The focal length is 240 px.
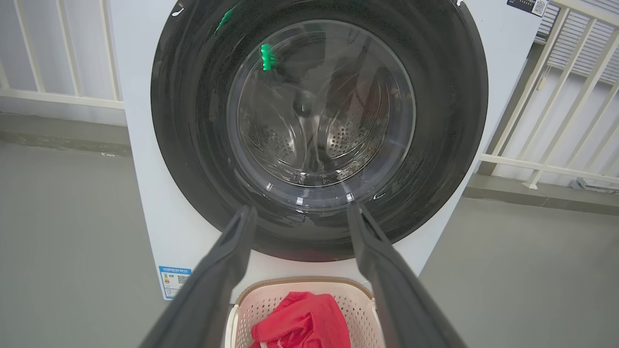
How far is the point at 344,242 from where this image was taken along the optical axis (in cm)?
40.7

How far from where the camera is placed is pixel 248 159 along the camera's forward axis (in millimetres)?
397

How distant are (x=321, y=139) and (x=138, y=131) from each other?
27.9 cm

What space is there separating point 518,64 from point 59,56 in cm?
139.6

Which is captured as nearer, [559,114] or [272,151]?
[272,151]

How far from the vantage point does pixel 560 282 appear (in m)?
0.741

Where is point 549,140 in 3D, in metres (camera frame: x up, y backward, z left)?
(0.131, -1.060, -1.128)

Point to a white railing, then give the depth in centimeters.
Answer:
(556, 165), 111.4 centimeters

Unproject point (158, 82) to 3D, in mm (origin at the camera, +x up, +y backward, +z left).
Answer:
(107, -290, 187)

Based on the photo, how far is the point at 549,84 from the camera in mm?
948

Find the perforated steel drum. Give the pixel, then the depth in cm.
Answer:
(338, 140), 40.3 cm

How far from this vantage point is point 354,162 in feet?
1.372

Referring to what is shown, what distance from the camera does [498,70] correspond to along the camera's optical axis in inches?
13.24

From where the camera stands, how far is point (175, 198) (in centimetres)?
39.4

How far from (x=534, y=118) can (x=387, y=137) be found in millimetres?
1089

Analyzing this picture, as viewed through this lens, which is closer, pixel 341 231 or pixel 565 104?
pixel 341 231

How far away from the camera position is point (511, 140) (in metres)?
1.060

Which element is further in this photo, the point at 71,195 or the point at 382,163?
the point at 71,195

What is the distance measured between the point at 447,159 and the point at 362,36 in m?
0.216
